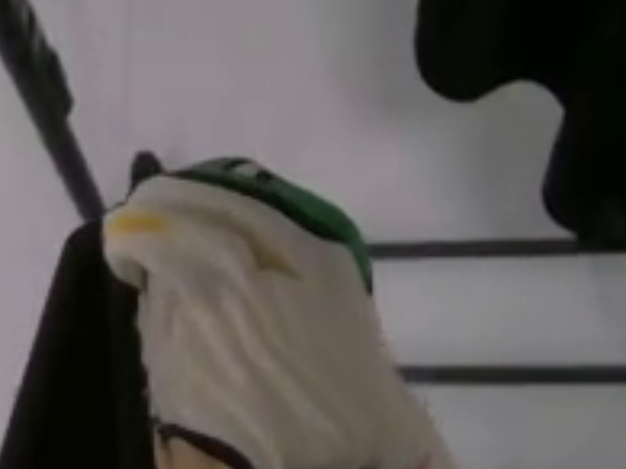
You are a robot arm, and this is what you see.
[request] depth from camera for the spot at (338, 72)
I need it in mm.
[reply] I'd estimate 1310mm.
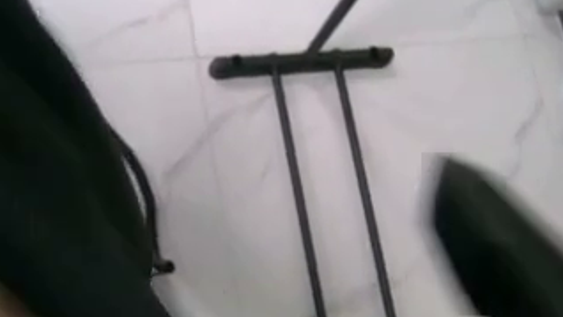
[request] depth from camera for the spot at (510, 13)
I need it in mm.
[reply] I'd estimate 1461mm.
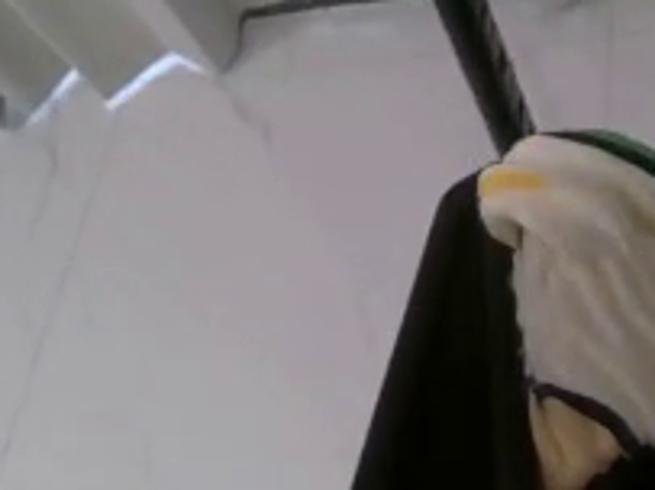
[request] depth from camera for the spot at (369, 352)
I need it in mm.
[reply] I'd estimate 1338mm.
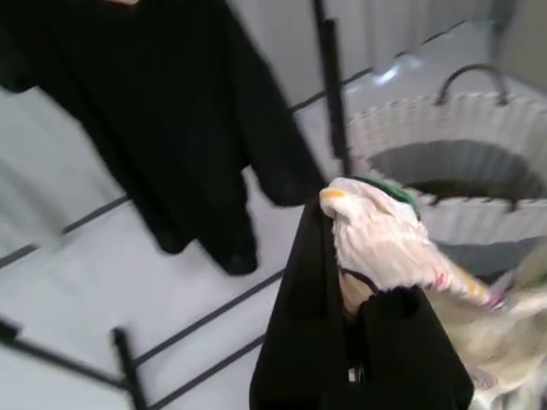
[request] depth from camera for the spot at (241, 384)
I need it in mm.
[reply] I'd estimate 1001mm.
